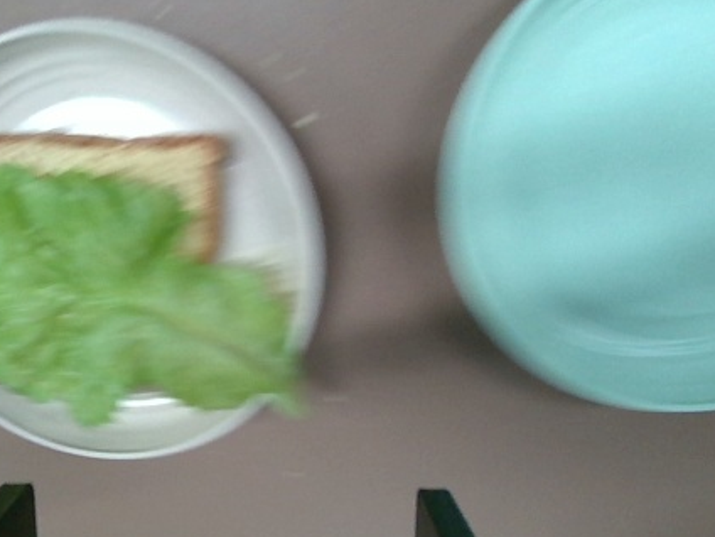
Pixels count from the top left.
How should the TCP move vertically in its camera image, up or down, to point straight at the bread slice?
up

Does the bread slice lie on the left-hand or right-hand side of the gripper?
left

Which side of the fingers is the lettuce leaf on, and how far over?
left by 0.071 metres

